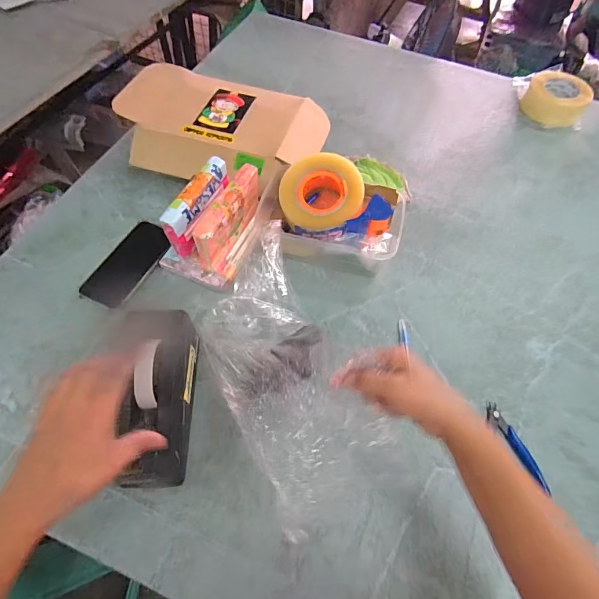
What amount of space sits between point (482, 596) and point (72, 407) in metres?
0.49

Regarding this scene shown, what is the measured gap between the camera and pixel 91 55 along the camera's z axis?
1.15m

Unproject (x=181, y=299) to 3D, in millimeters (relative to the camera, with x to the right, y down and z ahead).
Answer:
(-193, 0, 623)

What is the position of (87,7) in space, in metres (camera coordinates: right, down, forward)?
(-0.702, -0.966, 1.290)

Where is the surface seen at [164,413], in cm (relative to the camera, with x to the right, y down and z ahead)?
(-15.9, 13.5, 44.8)

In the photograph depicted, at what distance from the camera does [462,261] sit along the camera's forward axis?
650mm

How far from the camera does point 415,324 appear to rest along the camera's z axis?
1.933 feet

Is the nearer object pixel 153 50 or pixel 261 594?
pixel 261 594

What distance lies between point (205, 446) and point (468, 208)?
0.61 metres

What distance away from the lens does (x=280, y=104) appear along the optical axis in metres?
0.75

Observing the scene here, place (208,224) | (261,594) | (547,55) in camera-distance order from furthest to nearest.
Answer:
(547,55) → (208,224) → (261,594)

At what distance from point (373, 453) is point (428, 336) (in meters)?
0.20

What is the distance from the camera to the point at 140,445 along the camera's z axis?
0.34m

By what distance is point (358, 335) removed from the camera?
0.58 metres

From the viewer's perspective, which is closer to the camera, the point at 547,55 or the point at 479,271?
the point at 479,271

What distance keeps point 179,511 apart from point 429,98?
0.95 meters

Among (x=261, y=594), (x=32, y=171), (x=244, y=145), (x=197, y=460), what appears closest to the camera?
(x=261, y=594)

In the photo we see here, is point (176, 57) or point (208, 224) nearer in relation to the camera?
point (208, 224)

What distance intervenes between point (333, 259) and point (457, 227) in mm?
245

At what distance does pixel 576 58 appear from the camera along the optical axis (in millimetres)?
1853

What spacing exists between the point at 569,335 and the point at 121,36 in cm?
151.2

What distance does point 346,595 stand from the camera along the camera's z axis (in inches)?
16.63

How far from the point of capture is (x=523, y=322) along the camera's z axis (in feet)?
1.96
